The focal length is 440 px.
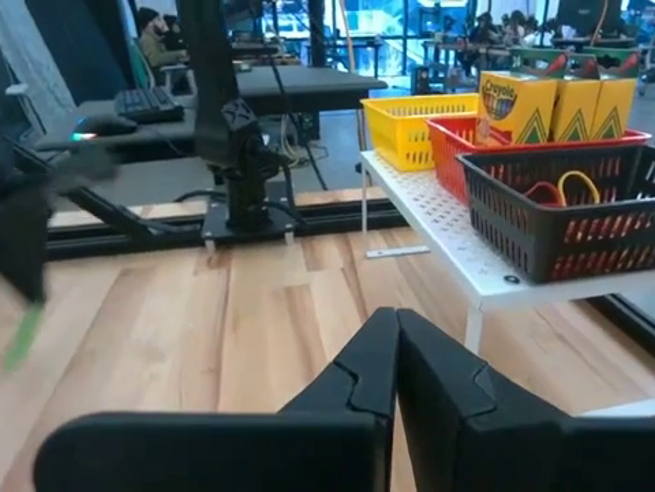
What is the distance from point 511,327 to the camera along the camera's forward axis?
0.43m

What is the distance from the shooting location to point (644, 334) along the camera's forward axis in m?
0.39

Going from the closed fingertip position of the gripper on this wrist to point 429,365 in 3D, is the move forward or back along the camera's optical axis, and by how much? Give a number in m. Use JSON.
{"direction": "back", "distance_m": 0.035}

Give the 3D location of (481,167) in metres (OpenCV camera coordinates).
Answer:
(0.108, -0.055, 0.304)

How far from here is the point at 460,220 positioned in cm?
33.6

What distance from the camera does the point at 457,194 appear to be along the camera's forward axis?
1.209ft

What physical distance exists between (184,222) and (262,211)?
4.70 inches

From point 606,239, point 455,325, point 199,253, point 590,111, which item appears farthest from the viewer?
point 199,253

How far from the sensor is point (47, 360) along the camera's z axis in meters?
0.42

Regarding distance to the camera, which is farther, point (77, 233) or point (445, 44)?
point (445, 44)

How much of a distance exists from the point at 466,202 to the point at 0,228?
347 millimetres

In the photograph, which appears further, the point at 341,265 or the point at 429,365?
the point at 341,265

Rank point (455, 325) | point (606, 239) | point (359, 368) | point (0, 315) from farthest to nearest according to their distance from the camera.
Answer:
1. point (0, 315)
2. point (455, 325)
3. point (606, 239)
4. point (359, 368)

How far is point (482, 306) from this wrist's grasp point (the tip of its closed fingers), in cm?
15.5

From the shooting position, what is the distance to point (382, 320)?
9.6 cm

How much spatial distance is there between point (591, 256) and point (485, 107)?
0.18 meters

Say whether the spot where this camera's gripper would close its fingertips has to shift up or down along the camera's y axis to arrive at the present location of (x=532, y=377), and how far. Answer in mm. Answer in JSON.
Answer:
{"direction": "down", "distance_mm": 94}

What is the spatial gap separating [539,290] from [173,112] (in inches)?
39.24

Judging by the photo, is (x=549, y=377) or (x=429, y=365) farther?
(x=549, y=377)

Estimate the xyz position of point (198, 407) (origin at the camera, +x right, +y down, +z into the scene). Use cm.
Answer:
(-10.3, 13.0, 36.2)

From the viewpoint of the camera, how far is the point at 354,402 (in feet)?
0.20

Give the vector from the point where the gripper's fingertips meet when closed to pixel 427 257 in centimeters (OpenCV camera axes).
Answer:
(11.2, -0.4, 45.9)

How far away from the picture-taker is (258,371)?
15.56 inches

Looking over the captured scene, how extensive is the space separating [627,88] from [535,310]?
0.23m

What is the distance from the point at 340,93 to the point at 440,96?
0.55 m

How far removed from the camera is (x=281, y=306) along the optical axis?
48.4cm

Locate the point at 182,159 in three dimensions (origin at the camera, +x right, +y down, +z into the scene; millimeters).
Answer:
(-344, -206, 1081)
